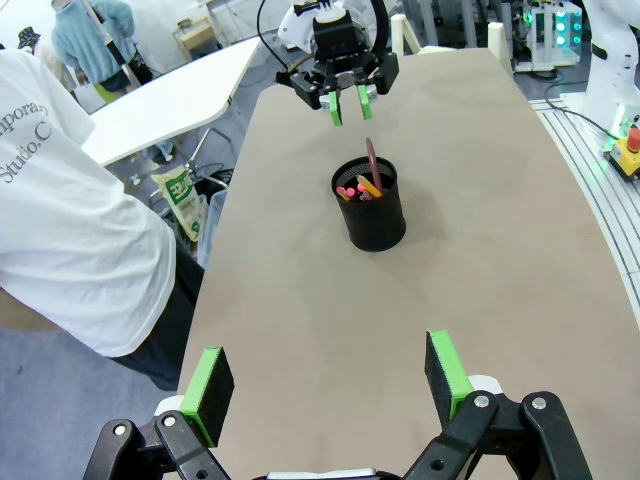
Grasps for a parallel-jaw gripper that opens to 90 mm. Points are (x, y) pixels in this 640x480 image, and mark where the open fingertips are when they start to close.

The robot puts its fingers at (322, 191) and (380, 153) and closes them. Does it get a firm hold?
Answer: Yes

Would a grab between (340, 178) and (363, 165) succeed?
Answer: No

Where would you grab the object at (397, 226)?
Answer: [[323, 190], [385, 158]]

